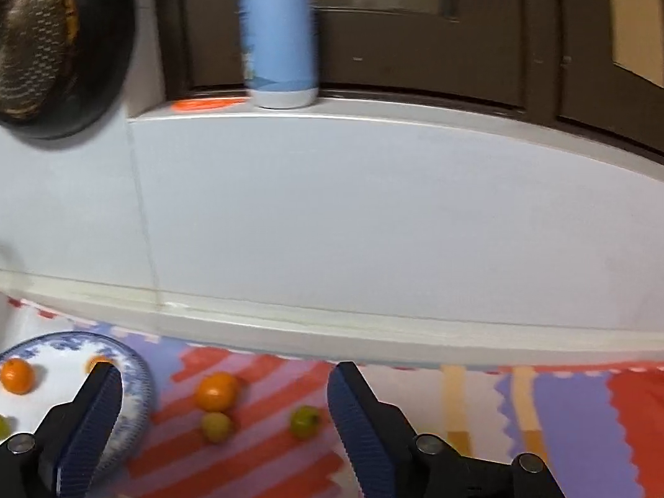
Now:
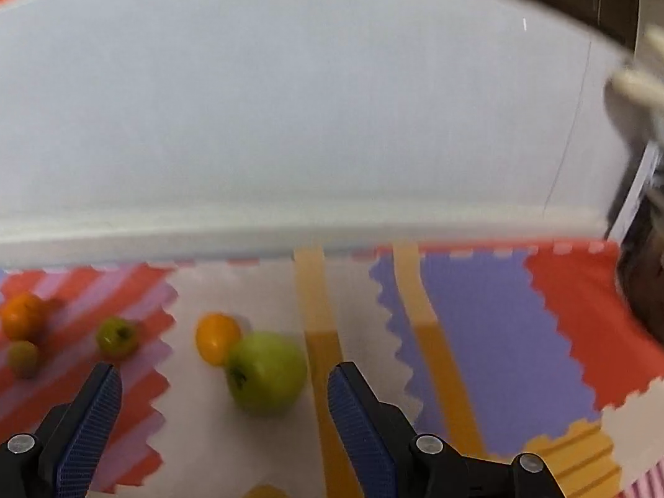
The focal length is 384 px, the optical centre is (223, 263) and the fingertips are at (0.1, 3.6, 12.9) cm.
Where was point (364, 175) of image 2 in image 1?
[505, 310]
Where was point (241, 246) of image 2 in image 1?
[405, 358]
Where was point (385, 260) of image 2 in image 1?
[507, 376]
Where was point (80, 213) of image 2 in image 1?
[276, 308]
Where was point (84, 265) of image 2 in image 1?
[269, 352]
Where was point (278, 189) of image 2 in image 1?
[441, 315]
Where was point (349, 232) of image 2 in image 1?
[485, 353]
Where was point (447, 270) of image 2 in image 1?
[551, 386]
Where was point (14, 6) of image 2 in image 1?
[254, 115]
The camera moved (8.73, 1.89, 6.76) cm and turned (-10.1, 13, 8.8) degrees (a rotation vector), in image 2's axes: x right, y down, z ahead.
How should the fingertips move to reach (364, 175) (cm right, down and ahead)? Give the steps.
Same point in image 1: (505, 310)
Lens distortion: too large to triangulate
Estimated depth ≈ 27.6 cm
Right of the camera ≈ 10.8 cm
Down from the camera ≈ -6.7 cm
From the fingertips = (right, down, depth) - fingertips = (10.8, -6.7, 27.6) - (0.1, 3.6, 12.9) = (10.7, -10.3, 14.7) cm
If I closed now, would that point be between the fingertips? no
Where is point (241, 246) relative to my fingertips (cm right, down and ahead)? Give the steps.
Same point in image 1: (405, 358)
Lens distortion: too large to triangulate
Estimated depth ≈ 30.5 cm
Right of the camera = (x - centre x) · depth / focal length = (241 - 223) · 30.5 / 384 = 1.4 cm
Down from the camera = (y - centre y) · depth / focal length = (246 - 263) · 30.5 / 384 = -1.4 cm
From the fingertips = (right, down, depth) - fingertips = (1.4, -1.4, 30.5) - (0.1, 3.6, 12.9) = (1.3, -5.0, 17.6) cm
If I closed now, would that point be between the fingertips? no
